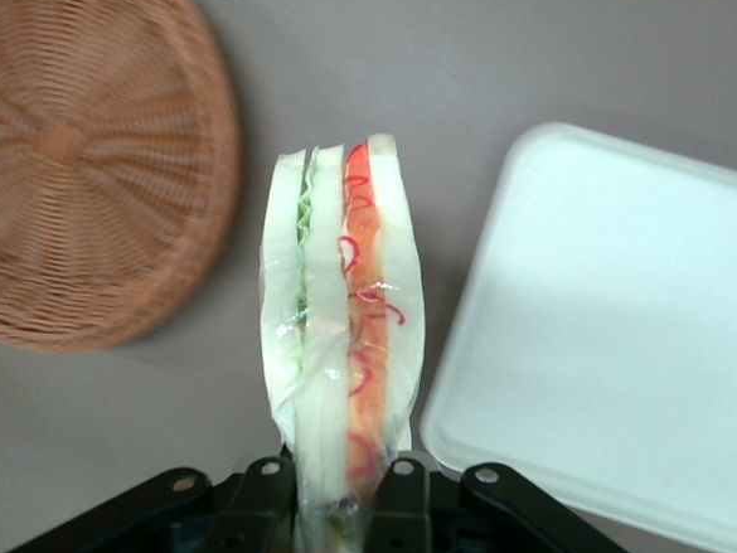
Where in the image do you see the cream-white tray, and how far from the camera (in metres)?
(614, 340), 0.352 metres

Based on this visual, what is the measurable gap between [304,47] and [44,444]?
0.41 meters

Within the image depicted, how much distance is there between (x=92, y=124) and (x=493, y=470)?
0.37 meters

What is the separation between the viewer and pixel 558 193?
337 mm

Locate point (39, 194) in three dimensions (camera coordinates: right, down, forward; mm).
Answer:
(-249, -62, 373)

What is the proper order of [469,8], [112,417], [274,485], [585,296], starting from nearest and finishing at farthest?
[274,485], [469,8], [585,296], [112,417]

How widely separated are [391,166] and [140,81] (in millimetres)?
257

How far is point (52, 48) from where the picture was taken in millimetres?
348

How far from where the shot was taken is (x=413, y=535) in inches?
3.45

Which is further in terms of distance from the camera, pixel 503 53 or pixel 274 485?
pixel 503 53

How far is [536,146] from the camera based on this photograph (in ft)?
1.09

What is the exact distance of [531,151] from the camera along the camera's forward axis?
0.33m

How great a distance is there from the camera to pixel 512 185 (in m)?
0.34

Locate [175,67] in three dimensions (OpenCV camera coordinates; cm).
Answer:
(-13.4, -14.5, 33.9)

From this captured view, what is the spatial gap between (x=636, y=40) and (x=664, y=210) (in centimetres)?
11.4

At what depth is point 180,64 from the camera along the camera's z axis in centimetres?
33.7

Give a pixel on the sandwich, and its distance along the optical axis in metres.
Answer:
(340,340), 0.139 metres

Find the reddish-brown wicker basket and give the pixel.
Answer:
(81, 154)

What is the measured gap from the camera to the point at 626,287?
1.128 ft

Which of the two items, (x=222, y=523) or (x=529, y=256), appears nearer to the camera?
(x=222, y=523)
